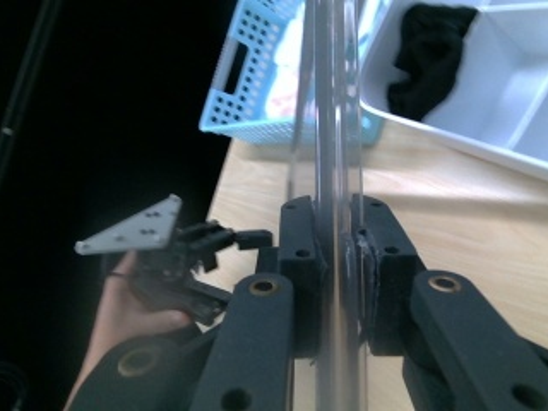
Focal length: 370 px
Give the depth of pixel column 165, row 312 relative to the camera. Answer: Pixel column 165, row 312 sits about 0.352 m away.
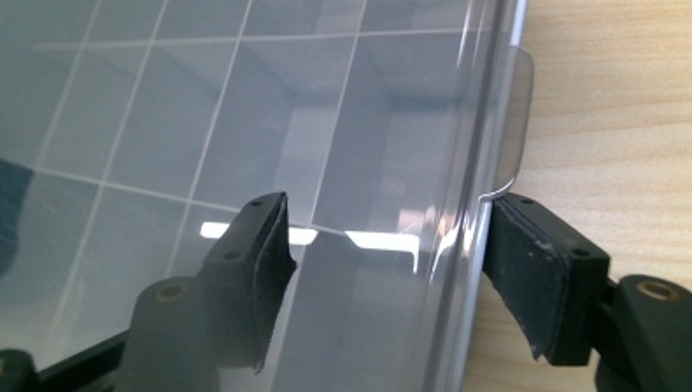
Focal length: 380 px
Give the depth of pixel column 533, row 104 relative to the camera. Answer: Pixel column 533, row 104 sits about 0.179 m away.
